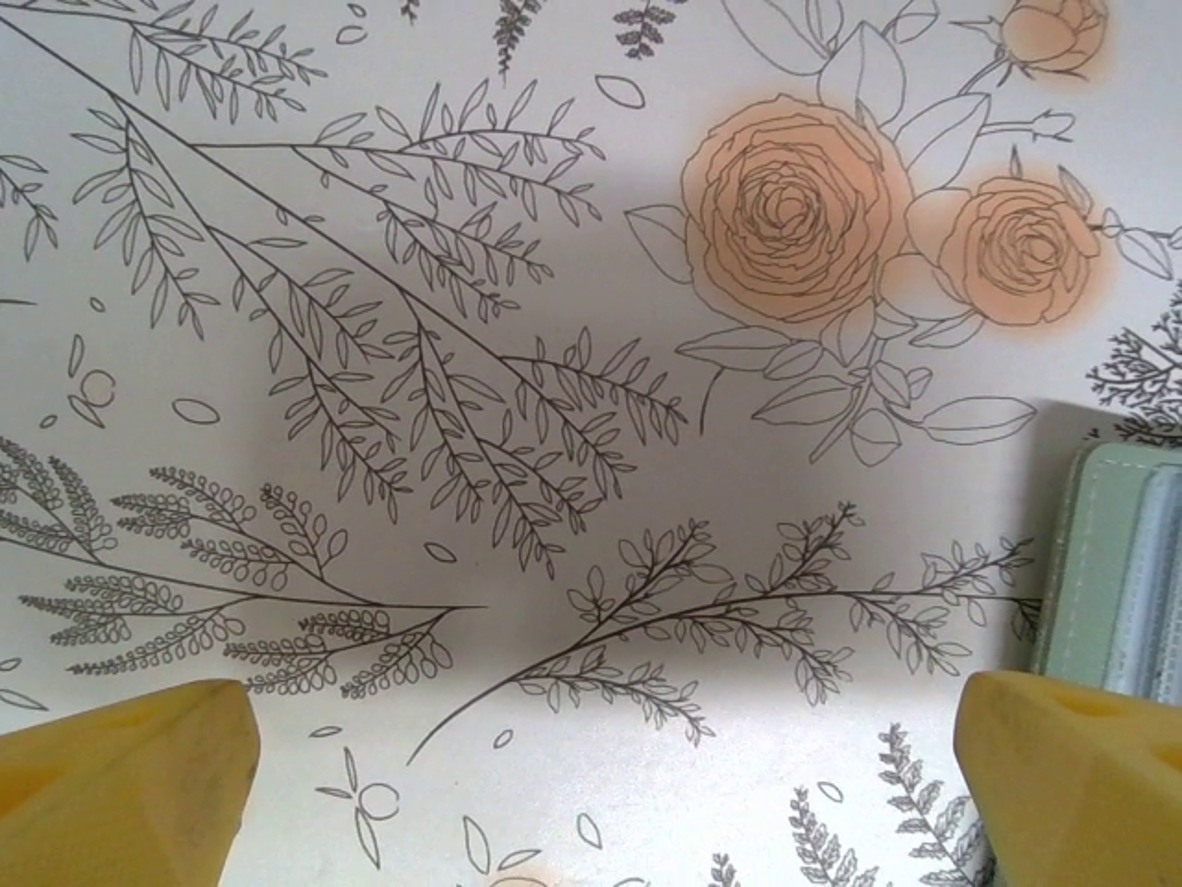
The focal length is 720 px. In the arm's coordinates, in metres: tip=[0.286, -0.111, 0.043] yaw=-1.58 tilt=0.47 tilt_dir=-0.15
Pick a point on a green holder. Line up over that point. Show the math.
Green holder: at (1118, 555)
Spot straight below the gripper: (597, 648)
Offset right in the picture ≈ 0.093 m
Offset up in the picture ≈ 0.014 m
Picture right, in the arm's axes = (cos(yaw), sin(yaw)) = (cos(-1.58), sin(-1.58)) = (-0.009, -1.000)
Picture up, in the arm's axes = (-sin(yaw), cos(yaw)) = (1.000, -0.009)
Move = offset right × picture right + offset up × picture up = 0.093 × (-0.009, -1.000) + 0.014 × (1.000, -0.009) = (0.013, -0.093) m
Goal = tip + move = (0.286, -0.111) + (0.013, -0.093) = (0.299, -0.204) m
Distance to move = √(0.013² + (-0.093)²) = 0.094 m
Lined up already (within 0.02 m)? 0.094 ≥ 0.02, so no
